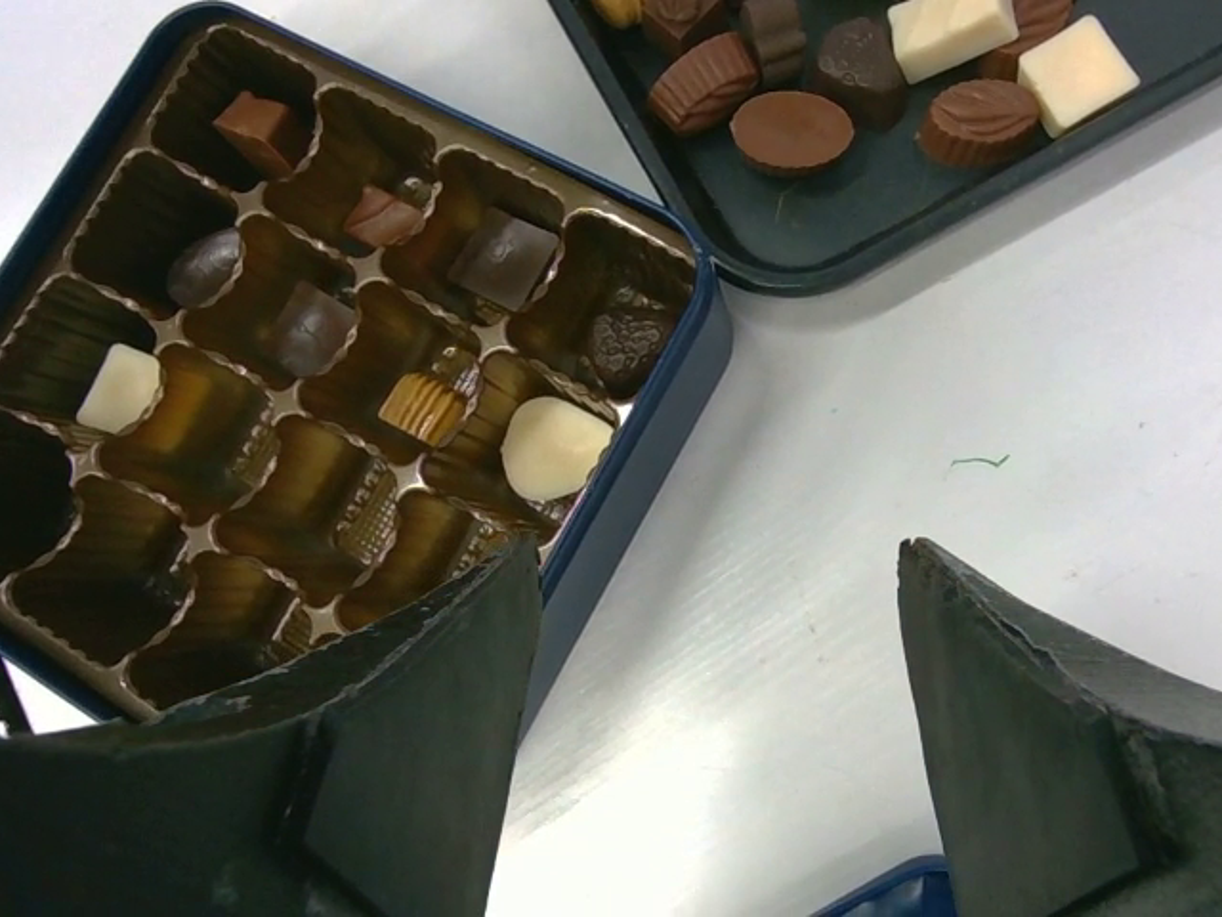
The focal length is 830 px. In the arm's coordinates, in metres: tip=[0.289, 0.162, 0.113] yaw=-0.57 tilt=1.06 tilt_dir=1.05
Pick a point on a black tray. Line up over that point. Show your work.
Black tray: at (804, 234)
Going straight down, the gripper lands at: (748, 572)
Error right in the picture ≈ 0.018 m
Error up in the picture ≈ 0.107 m
Picture right, in the arm's axes = (cos(yaw), sin(yaw)) = (cos(-0.57), sin(-0.57)) = (0.842, -0.540)
Picture up, in the arm's axes = (-sin(yaw), cos(yaw)) = (0.540, 0.842)
Move = error right * picture right + error up * picture up = 0.018 * (0.842, -0.540) + 0.107 * (0.540, 0.842) = (0.073, 0.080) m
New position = tip + move = (0.289, 0.162) + (0.073, 0.080) = (0.362, 0.242) m
Distance to move = sqrt(0.073^2 + 0.080^2) = 0.108 m
Lined up to begin with (within 0.02 m)? 0.108 >= 0.02, so no
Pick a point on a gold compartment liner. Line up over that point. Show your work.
Gold compartment liner: at (191, 543)
Going straight down, the gripper lands at: (748, 572)
Error right in the picture ≈ -0.147 m
Error up in the picture ≈ 0.005 m
Picture right, in the arm's axes = (cos(yaw), sin(yaw)) = (cos(-0.57), sin(-0.57)) = (0.842, -0.540)
Picture up, in the arm's axes = (-sin(yaw), cos(yaw)) = (0.540, 0.842)
Move = error right * picture right + error up * picture up = -0.147 * (0.842, -0.540) + 0.005 * (0.540, 0.842) = (-0.121, 0.084) m
New position = tip + move = (0.289, 0.162) + (-0.121, 0.084) = (0.168, 0.246) m
Distance to move = sqrt((-0.121)^2 + 0.084^2) = 0.147 m
Lined up to begin with (within 0.02 m)? 0.147 >= 0.02, so no
